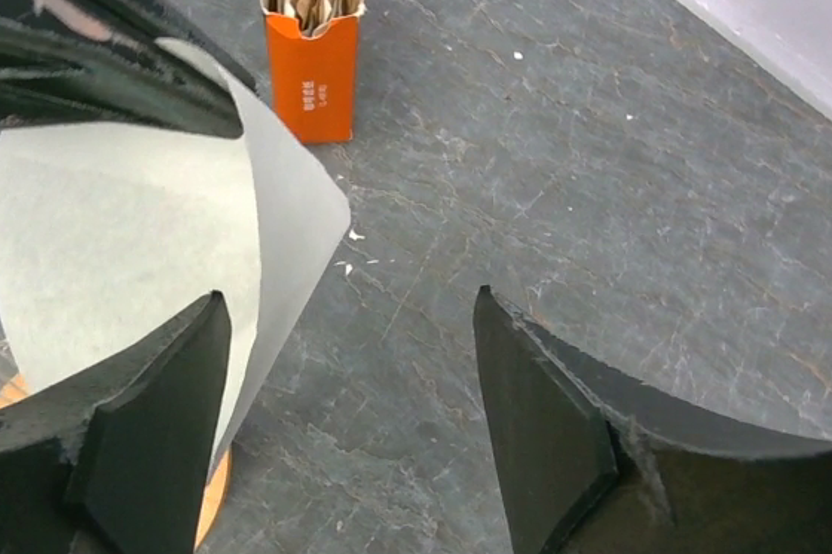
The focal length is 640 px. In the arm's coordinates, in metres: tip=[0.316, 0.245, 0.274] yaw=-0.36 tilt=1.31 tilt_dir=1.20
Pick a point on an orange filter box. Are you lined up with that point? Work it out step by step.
Orange filter box: at (311, 61)
Spot straight below the gripper: (334, 440)
Gap right in the picture ≈ -0.019 m
Gap up in the picture ≈ 0.200 m
Picture right, in the arm's axes = (cos(yaw), sin(yaw)) = (cos(-0.36), sin(-0.36)) = (0.936, -0.352)
Picture up, in the arm's axes = (-sin(yaw), cos(yaw)) = (0.352, 0.936)
Move = gap right × picture right + gap up × picture up = -0.019 × (0.936, -0.352) + 0.200 × (0.352, 0.936) = (0.053, 0.194) m
Goal = tip + move = (0.316, 0.245) + (0.053, 0.194) = (0.369, 0.439) m
Length of the move = √(0.053² + 0.194²) = 0.201 m
Lined up (within 0.02 m)? 0.201 ≥ 0.02, so no
